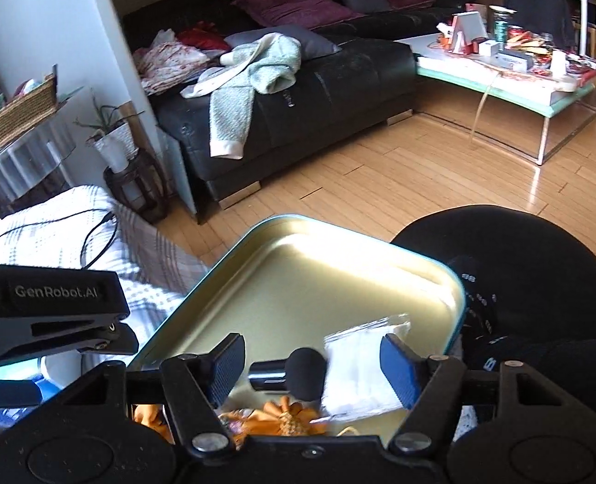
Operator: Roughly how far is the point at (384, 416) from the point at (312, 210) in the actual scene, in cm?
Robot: 86.2 centimeters.
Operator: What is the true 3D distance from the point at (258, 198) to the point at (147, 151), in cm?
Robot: 43.5 centimeters.
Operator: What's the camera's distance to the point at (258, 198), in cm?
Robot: 114.5 centimeters.
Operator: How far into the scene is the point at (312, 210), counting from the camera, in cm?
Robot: 103.6 centimeters.
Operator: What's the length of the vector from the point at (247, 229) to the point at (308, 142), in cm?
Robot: 37.5 centimeters.
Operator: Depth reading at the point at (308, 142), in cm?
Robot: 116.0 centimeters.
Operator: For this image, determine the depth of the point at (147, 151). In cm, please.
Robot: 110.0 centimeters.
